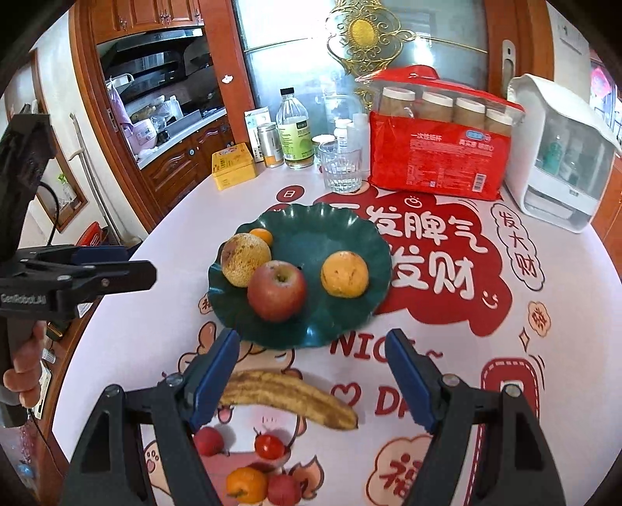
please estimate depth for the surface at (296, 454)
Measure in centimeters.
17.5 cm
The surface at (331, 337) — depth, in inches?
9.0 in
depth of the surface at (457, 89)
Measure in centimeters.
25.7 cm
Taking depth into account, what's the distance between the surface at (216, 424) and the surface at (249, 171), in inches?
20.1 in
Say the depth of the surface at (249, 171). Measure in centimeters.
51.9 cm
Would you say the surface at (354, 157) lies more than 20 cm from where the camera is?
yes
